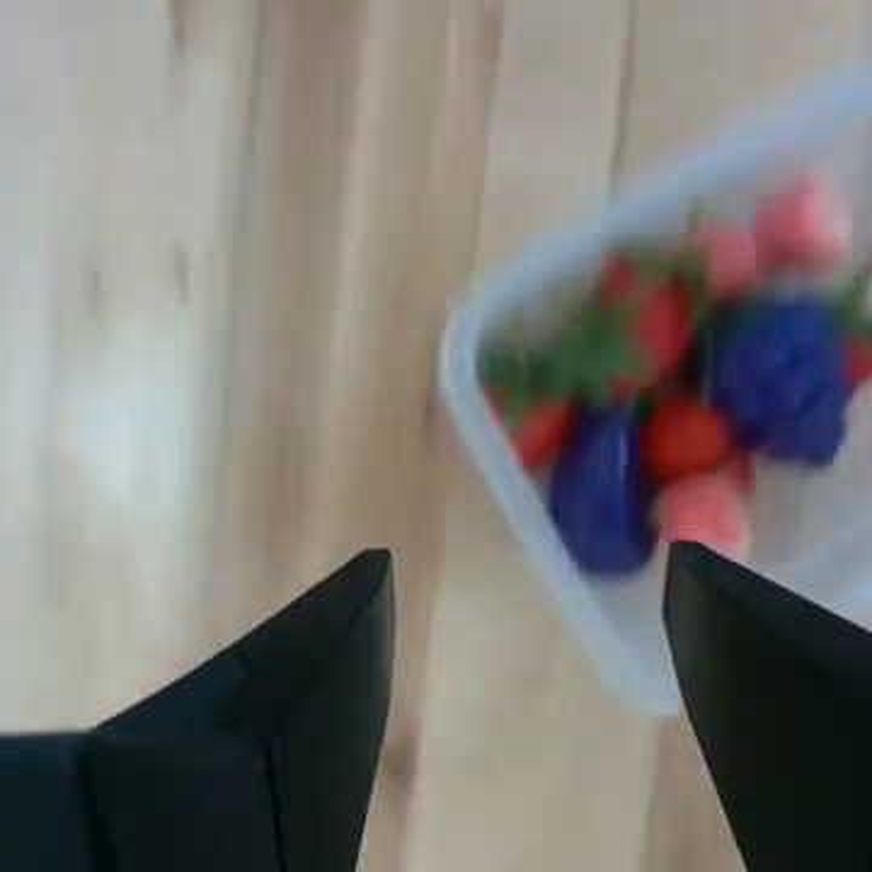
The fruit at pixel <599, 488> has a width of 3.1 cm.
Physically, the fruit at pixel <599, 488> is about 5.2 cm in length.
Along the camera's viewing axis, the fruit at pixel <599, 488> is 23.8 cm out.
